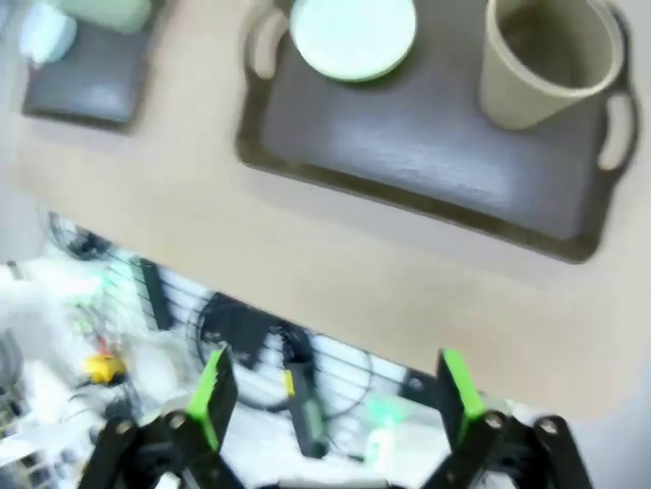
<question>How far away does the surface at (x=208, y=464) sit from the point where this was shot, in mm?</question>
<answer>75 millimeters</answer>
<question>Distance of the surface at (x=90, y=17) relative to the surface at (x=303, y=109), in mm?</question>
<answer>337 millimeters</answer>
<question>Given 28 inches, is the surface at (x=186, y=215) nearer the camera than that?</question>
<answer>yes</answer>
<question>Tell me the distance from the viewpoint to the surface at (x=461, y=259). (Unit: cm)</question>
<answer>35.4 centimeters</answer>
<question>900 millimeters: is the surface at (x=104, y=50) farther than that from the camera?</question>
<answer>no</answer>
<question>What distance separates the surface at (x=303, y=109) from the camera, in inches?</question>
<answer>14.8 inches</answer>
